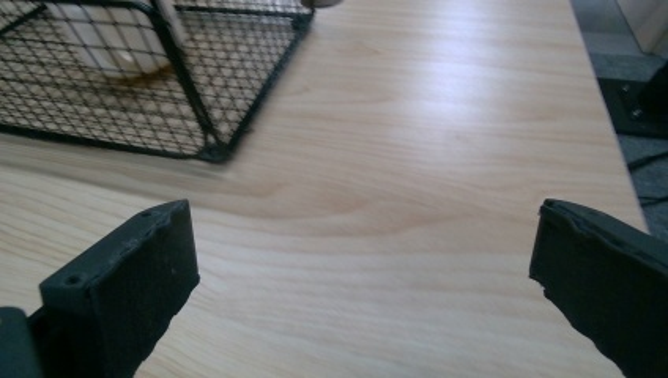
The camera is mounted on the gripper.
[request] depth of the spot at pixel (259, 189)
(Unit: cm)
[reply] 21.2 centimeters.
[request] depth of the spot at pixel (276, 200)
(Unit: cm)
[reply] 20.5 centimeters.
[request] depth of the spot at pixel (320, 144)
(Unit: cm)
[reply] 23.3 centimeters.
[request] depth of the spot at pixel (605, 57)
(Unit: cm)
[reply] 142.7 centimeters.
[request] depth of the spot at pixel (306, 54)
(Unit: cm)
[reply] 30.3 centimeters.
[request] depth of the spot at pixel (468, 218)
(Unit: cm)
[reply] 18.9 centimeters.
[request] What's the depth to the spot at pixel (51, 159), in cm?
[reply] 24.1 centimeters.
